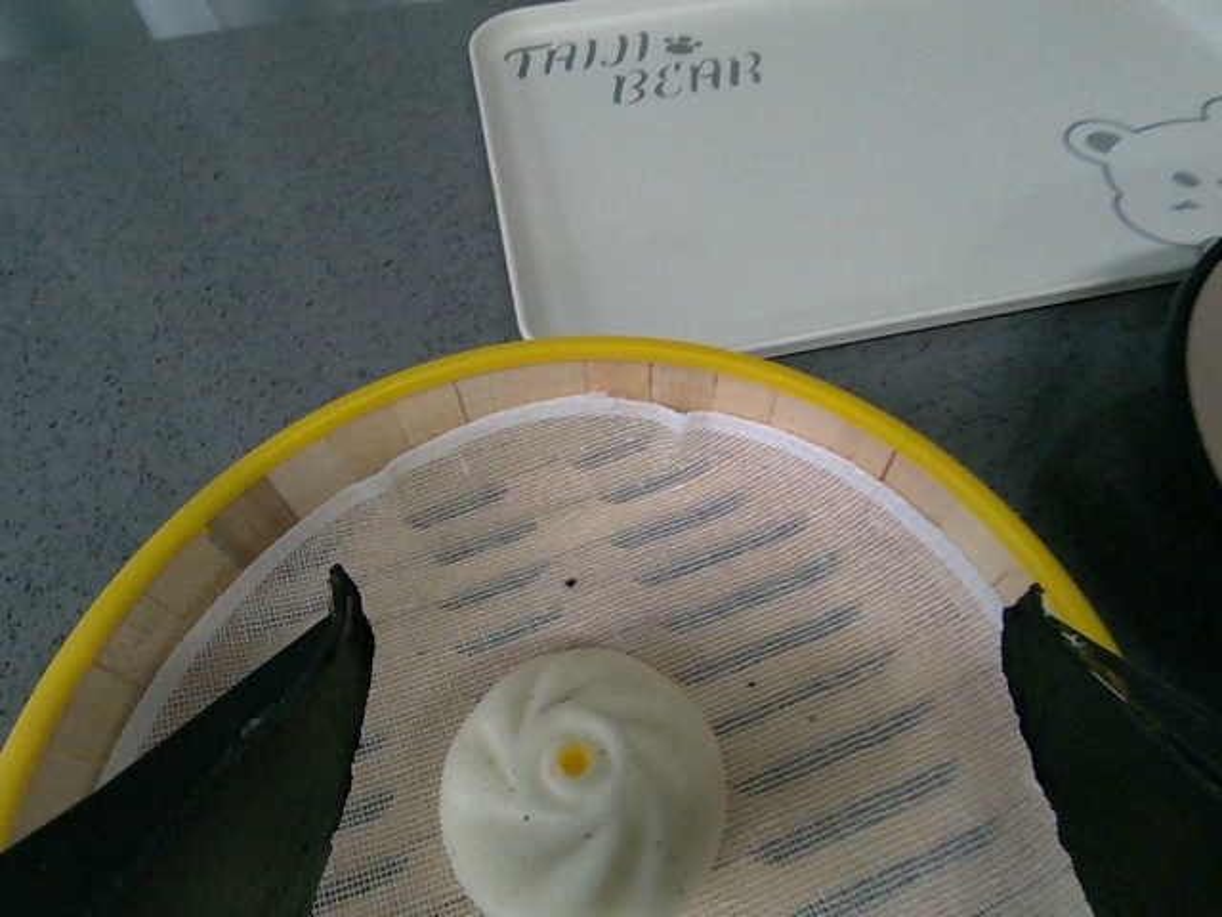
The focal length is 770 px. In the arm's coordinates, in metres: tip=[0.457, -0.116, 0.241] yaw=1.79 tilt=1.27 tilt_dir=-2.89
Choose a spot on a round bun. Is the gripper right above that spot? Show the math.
Round bun: at (583, 778)
Going straight down, the gripper lands at: (675, 786)
Error right in the image ≈ -0.017 m
Error up in the image ≈ 0.000 m
Image right, in the arm's axes = (cos(yaw), sin(yaw)) = (cos(1.79), sin(1.79)) = (-0.217, 0.976)
Image up, in the arm's axes = (-sin(yaw), cos(yaw)) = (-0.976, -0.217)
Move = error right × image right + error up × image up = -0.017 × (-0.217, 0.976) + 0.000 × (-0.976, -0.217) = (0.004, -0.017) m
Target = tip + move = (0.457, -0.116) + (0.004, -0.017) = (0.461, -0.133) m
Length of the move = √(0.004² + (-0.017)²) = 0.017 m
Lined up (within 0.02 m)? 0.017 < 0.02, so yes
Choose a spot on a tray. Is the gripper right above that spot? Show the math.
Tray: at (760, 176)
Going straight down, the gripper lands at: (675, 786)
Error right in the image ≈ 0.050 m
Error up in the image ≈ 0.270 m
Image right, in the arm's axes = (cos(yaw), sin(yaw)) = (cos(1.79), sin(1.79)) = (-0.217, 0.976)
Image up, in the arm's axes = (-sin(yaw), cos(yaw)) = (-0.976, -0.217)
Move = error right × image right + error up × image up = 0.050 × (-0.217, 0.976) + 0.270 × (-0.976, -0.217) = (-0.274, -0.010) m
Target = tip + move = (0.457, -0.116) + (-0.274, -0.010) = (0.183, -0.126) m
Length of the move = √((-0.274)² + (-0.010)²) = 0.274 m
Lined up (within 0.02 m)? 0.274 ≥ 0.02, so no
